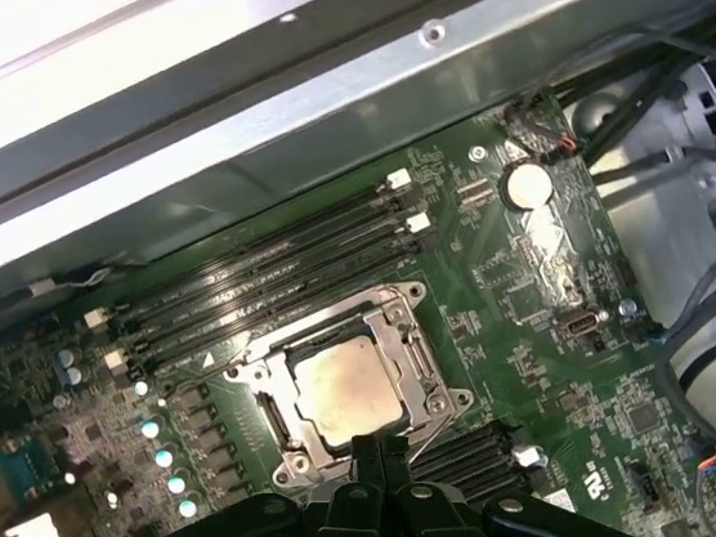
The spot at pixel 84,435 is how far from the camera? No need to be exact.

about 24 centimeters

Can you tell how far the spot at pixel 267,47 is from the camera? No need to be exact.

about 9 centimeters

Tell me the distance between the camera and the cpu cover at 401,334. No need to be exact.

about 24 centimeters

